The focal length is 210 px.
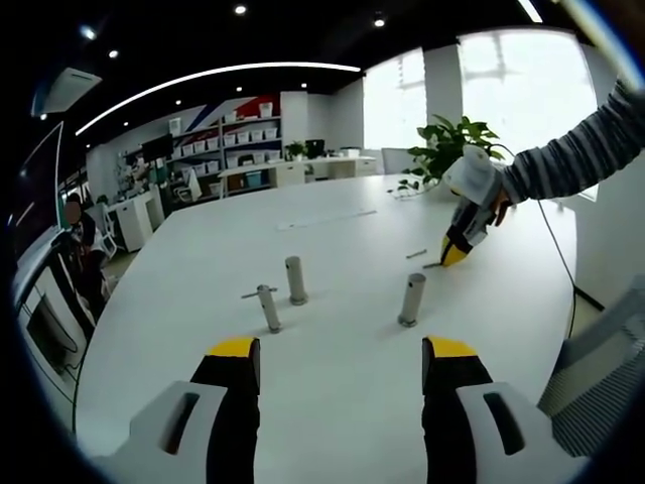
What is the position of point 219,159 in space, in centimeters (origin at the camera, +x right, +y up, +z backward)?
(-284.3, 212.7, -435.3)

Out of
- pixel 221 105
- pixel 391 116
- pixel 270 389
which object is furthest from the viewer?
pixel 221 105

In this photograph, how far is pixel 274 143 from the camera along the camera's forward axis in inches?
186.46

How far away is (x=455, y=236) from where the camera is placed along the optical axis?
1.037ft

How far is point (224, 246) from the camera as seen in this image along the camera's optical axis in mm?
448

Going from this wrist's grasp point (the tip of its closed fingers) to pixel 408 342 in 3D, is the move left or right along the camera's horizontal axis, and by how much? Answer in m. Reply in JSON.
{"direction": "right", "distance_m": 0.078}

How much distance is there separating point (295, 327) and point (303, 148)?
11.110 feet

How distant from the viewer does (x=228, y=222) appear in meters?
0.601

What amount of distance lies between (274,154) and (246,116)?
143.4 cm

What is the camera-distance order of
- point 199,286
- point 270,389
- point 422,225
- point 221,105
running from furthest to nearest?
point 221,105 > point 422,225 > point 199,286 > point 270,389

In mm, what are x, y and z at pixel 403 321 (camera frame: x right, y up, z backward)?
(81, -88, -233)

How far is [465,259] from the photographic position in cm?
35.7

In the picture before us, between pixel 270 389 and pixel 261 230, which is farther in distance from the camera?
pixel 261 230

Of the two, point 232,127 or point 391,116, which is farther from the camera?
point 232,127

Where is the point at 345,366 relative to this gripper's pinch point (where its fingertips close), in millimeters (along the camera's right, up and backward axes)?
(6, -61, -73)

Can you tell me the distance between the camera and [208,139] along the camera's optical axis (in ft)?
13.285

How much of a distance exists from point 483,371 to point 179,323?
1.091 ft

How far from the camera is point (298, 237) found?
1.556 ft

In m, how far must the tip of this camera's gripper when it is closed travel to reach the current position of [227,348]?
0.064

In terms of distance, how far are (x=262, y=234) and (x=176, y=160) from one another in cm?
557.6

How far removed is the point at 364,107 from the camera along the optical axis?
12.876 feet

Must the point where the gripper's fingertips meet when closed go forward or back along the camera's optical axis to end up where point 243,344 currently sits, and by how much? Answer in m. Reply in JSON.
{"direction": "back", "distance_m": 0.025}

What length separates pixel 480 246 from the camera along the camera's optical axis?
1.320 ft

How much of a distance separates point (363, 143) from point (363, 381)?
15.973 feet

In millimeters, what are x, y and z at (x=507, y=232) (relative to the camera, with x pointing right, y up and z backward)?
(501, 41, -470)

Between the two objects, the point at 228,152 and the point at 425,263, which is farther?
the point at 228,152

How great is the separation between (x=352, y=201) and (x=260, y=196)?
0.441 m
